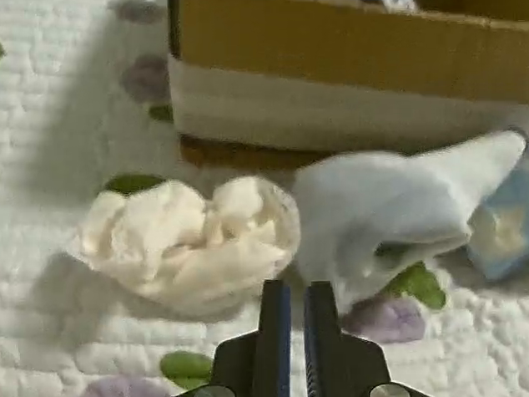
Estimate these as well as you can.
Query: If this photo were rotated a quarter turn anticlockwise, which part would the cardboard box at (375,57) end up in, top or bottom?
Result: top
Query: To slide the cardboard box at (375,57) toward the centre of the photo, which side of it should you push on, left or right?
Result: right
